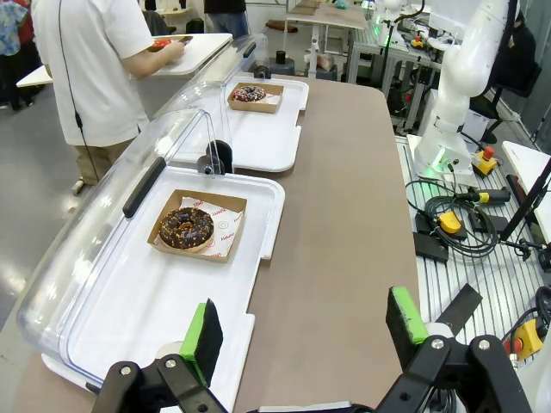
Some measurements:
viewer distance to point x=312, y=169 (mm): 672
point x=247, y=158 distance from lens (mm): 676
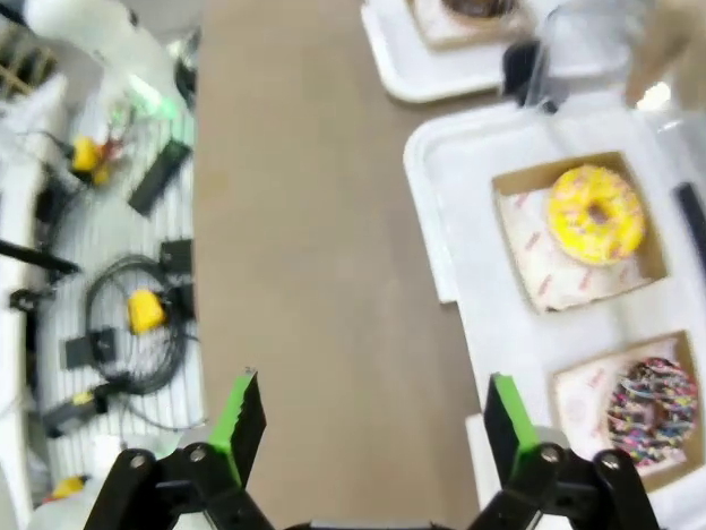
viewer distance to point x=457, y=27 (mm): 438
point x=550, y=136 distance from lens (mm): 375
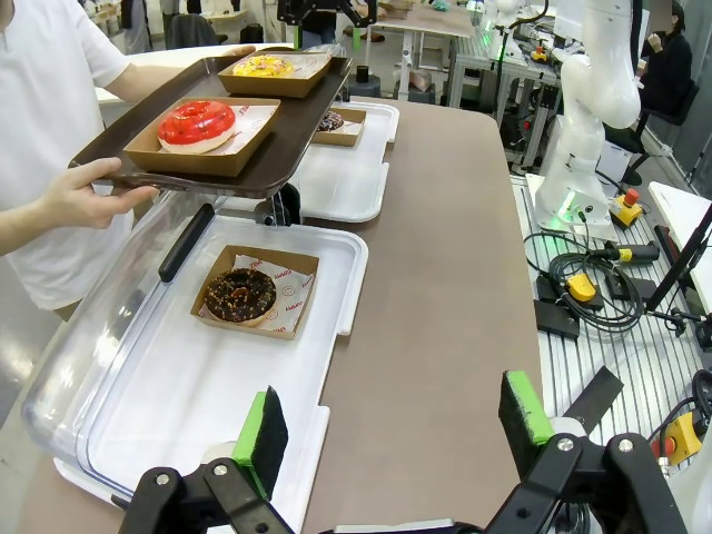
viewer distance to point x=92, y=304 (mm): 321
point x=132, y=460 distance from lens (mm): 371
